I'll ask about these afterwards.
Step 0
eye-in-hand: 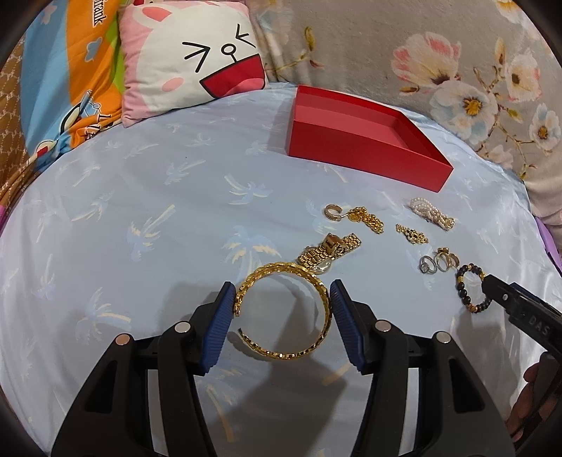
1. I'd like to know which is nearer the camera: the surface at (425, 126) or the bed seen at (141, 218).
That would be the bed seen at (141, 218).
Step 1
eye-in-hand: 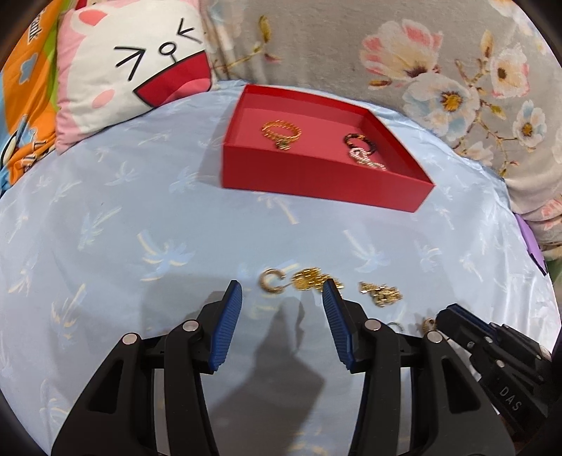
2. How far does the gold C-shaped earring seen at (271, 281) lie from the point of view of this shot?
Roughly 5.8 inches from the viewpoint.
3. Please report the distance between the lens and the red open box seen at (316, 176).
It's roughly 7.7 inches from the lens.
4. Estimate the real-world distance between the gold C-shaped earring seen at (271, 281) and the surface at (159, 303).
Approximately 3.1 inches.
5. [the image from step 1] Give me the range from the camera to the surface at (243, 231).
Its depth is about 6.8 inches.
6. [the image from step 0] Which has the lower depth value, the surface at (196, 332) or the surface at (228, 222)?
The surface at (196, 332), it seems.
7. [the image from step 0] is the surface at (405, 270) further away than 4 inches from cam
yep
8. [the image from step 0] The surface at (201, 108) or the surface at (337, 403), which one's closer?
The surface at (337, 403), it seems.
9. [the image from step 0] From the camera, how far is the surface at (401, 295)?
I'd estimate 5.7 inches.
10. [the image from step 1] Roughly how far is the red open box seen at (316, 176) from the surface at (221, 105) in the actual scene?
The distance is about 10.4 inches.
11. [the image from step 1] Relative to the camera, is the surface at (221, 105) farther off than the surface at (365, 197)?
yep
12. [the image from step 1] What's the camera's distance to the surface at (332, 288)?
About 4.2 inches.
